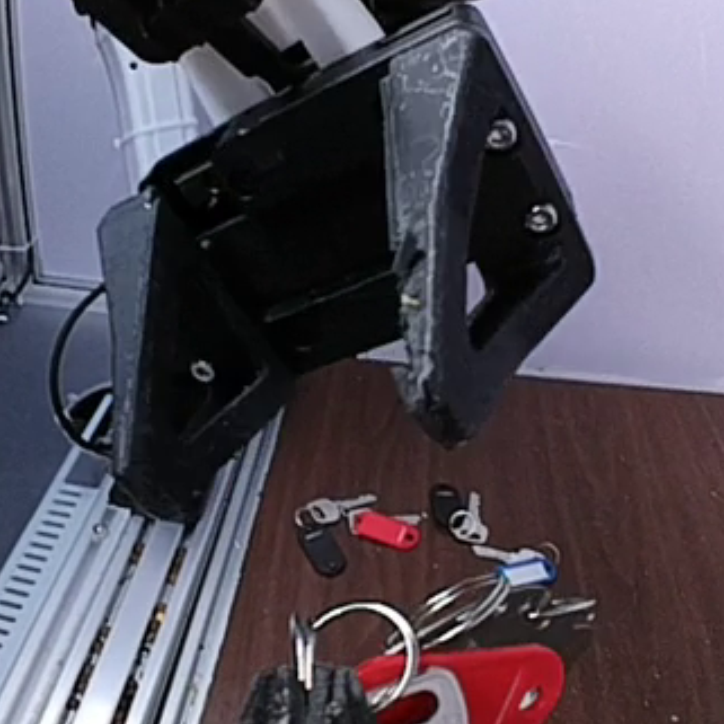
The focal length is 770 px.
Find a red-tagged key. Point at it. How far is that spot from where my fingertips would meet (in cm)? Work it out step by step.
Where the fingertips would meet: pixel (308, 701), depth ≈ 9.2 cm
Red-tagged key: pixel (373, 526), depth ≈ 52.6 cm
Ahead = object depth - fingertip depth = 52.6 - 9.2 = 43.4 cm
Right of the fingertips ≈ 5.3 cm
Down from the fingertips ≈ 11.3 cm
Distance = √(ahead² + right² + down²) = √(43.4² + 5.3² + 11.3²) = 45.2 cm
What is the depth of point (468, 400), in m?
0.115
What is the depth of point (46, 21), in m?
0.681
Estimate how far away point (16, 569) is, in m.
0.473
